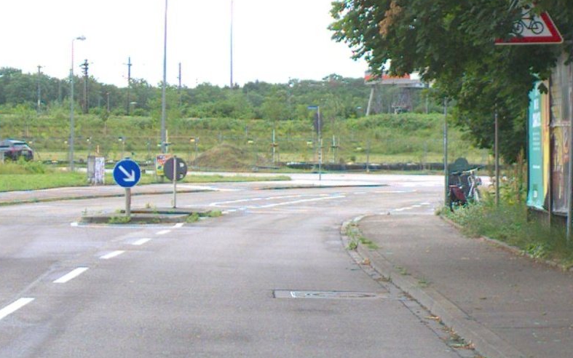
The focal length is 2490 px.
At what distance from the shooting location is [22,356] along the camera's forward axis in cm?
1645

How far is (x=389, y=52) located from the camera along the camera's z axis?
31627mm

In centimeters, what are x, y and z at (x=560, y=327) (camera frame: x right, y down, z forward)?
(212, 115, 1940)

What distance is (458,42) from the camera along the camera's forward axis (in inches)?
1183

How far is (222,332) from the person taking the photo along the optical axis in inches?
760

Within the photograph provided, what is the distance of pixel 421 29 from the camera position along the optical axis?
104ft

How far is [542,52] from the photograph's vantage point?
31.6 metres

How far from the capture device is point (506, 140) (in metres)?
53.7

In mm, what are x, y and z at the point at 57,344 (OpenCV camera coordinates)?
(-1600, 1149, 17381)

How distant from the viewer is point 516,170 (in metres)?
50.3

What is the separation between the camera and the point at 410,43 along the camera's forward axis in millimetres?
31183
